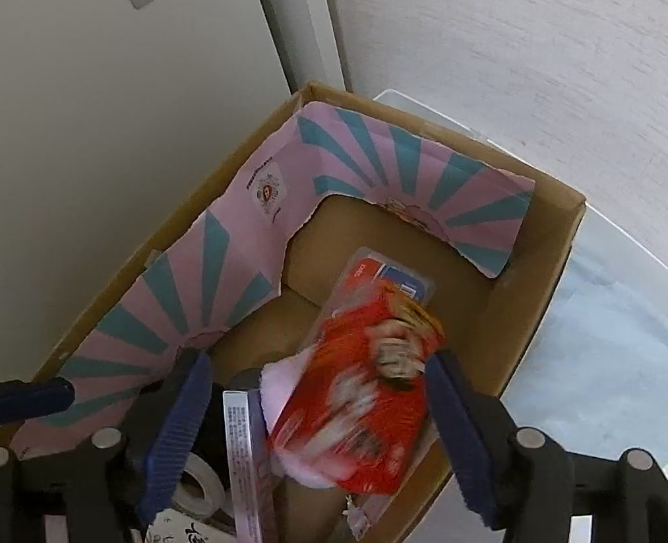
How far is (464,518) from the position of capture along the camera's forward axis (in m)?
0.19

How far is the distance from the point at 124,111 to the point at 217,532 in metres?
0.25

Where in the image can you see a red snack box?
[348, 412]

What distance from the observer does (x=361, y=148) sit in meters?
0.22

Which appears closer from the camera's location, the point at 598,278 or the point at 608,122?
the point at 608,122

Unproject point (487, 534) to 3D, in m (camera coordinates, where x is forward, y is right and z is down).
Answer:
(0.184, 0.088, 0.149)

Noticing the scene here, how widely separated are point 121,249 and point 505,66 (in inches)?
11.10

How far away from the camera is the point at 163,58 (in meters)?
0.20

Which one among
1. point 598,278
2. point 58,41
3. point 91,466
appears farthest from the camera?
point 598,278

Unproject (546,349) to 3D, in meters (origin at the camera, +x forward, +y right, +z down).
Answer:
(0.224, 0.131, 0.049)

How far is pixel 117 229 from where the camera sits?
0.855ft

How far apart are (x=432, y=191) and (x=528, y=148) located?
0.221 feet

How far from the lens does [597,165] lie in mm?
180

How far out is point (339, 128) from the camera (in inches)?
8.18

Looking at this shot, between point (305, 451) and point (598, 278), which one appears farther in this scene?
point (598, 278)

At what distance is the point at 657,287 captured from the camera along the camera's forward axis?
18.6cm

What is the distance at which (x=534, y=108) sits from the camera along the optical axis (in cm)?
19.0

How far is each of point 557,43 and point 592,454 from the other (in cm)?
22.4
